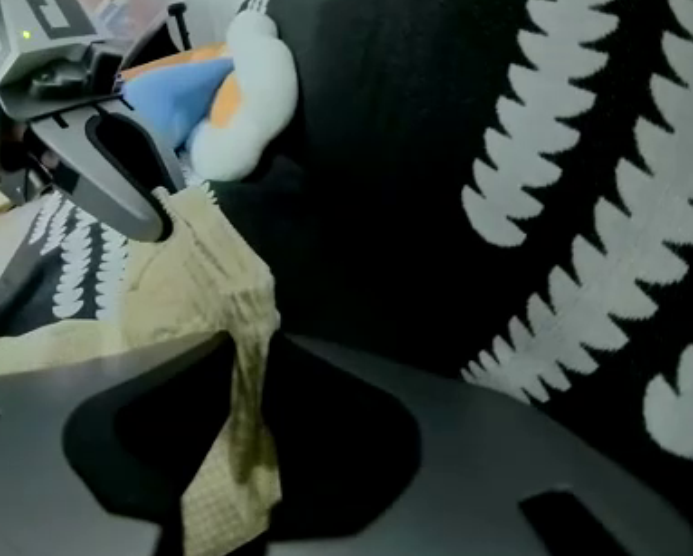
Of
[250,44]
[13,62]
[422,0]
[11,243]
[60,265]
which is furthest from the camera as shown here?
[11,243]

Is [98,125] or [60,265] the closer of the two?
[98,125]

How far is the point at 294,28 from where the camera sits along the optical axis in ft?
0.880

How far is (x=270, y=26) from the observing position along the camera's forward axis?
11.30 inches

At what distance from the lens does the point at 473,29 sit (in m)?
0.120

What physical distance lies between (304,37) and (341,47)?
91 mm

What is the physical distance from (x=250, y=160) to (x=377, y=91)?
0.714ft

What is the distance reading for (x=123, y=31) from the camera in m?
0.489

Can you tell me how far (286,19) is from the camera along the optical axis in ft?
0.917

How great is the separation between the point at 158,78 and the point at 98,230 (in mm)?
277

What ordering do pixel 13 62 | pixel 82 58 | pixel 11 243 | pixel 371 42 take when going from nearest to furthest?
pixel 13 62 < pixel 82 58 < pixel 371 42 < pixel 11 243

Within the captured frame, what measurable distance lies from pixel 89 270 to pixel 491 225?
1.320ft

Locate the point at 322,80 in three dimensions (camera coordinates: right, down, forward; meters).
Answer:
(-0.014, -0.215, 0.254)

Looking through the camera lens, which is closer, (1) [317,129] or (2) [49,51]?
(2) [49,51]

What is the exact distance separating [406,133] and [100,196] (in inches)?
8.19

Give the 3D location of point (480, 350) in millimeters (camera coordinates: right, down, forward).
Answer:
(86, 48, 184)

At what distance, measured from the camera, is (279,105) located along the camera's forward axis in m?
0.300

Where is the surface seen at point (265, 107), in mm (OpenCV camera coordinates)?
(-97, -222, 301)

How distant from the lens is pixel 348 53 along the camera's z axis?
209 millimetres

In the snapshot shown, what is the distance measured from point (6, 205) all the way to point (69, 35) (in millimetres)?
1963

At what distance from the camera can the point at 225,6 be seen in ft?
2.531

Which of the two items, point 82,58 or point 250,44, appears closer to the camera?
point 82,58

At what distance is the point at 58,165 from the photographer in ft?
0.265
